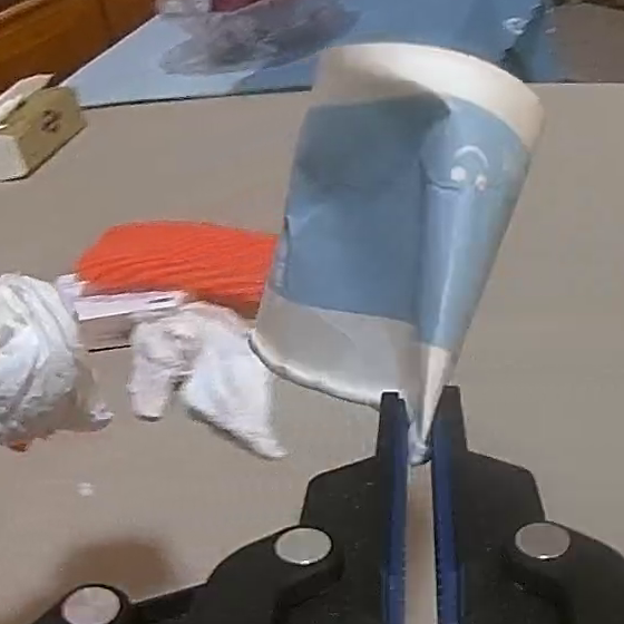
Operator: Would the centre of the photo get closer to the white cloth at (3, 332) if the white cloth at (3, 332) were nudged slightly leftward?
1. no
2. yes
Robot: 1. no
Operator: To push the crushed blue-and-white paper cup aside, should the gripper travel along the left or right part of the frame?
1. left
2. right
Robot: 2. right
